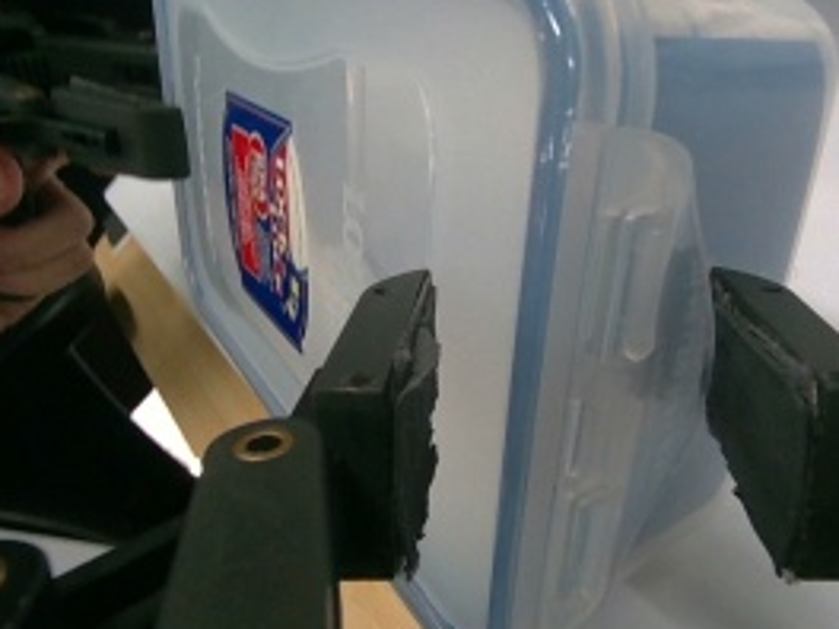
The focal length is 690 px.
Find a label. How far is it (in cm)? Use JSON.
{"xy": [255, 144], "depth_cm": 19.6}
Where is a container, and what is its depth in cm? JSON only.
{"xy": [468, 96], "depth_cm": 9.6}
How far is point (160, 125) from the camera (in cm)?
20.4
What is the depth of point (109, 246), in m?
0.488
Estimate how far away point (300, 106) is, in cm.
17.1
